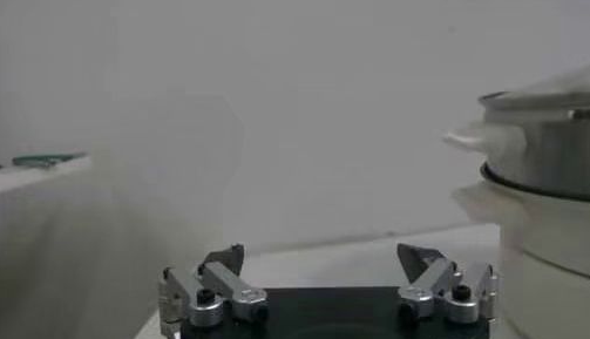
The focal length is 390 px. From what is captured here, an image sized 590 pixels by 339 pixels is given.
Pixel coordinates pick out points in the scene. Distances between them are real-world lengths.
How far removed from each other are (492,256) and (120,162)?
2.010 ft

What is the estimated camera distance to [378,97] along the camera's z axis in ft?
2.06

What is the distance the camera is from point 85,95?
26.06 inches

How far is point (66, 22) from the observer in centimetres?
64.1

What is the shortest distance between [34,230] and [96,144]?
20.7cm

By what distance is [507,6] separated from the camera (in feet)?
1.93

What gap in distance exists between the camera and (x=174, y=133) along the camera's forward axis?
66.4 cm

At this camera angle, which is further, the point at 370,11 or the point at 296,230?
the point at 296,230

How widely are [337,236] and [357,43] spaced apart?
0.32m

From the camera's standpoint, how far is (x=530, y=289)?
322 millimetres

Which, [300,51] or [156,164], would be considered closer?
[300,51]

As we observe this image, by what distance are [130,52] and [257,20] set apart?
0.22 m

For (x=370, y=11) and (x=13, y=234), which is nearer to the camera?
(x=370, y=11)

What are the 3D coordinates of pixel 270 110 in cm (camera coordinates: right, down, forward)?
(-4.1, -9.8, 64.6)

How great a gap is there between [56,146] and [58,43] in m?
0.17

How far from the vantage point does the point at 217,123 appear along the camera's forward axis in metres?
0.66

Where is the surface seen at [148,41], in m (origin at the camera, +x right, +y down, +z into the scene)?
(-0.243, -0.212, 0.638)

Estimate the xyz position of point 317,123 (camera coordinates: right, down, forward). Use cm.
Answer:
(3.7, -7.6, 64.4)

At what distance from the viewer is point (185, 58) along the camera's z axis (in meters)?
0.64

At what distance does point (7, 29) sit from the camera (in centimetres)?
64.9

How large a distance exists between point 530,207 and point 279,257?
1.411 feet
